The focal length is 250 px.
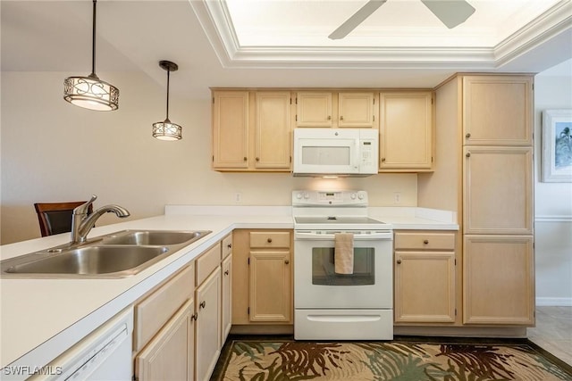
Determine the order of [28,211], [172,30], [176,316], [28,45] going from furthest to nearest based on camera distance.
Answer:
1. [28,211]
2. [28,45]
3. [172,30]
4. [176,316]

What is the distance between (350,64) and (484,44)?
1085 millimetres

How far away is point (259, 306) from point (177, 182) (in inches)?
60.9

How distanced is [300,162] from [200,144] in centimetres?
115

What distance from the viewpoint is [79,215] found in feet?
3.97

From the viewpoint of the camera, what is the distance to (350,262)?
1927 mm

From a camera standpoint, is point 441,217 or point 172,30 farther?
point 441,217

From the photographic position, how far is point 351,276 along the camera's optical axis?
1998 mm

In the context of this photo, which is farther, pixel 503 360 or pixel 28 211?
pixel 28 211

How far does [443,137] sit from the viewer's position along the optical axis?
2.20 m

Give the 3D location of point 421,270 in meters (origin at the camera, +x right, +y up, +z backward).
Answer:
(1.09, -0.65, -2.01)

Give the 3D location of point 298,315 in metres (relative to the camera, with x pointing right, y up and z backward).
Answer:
(0.10, -1.00, -1.98)

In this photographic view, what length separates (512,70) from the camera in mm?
1981

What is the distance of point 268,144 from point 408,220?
4.80 feet

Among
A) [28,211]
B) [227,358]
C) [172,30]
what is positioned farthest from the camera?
[28,211]

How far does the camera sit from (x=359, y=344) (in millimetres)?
1935

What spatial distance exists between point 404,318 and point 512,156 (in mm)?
1553

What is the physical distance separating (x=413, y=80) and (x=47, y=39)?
3.08 m

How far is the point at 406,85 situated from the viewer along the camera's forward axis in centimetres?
227

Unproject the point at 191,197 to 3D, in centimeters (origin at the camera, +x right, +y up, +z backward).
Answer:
(-101, -8, -267)

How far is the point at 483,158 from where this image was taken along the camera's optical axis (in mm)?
1992

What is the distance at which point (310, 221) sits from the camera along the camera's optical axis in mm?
2215
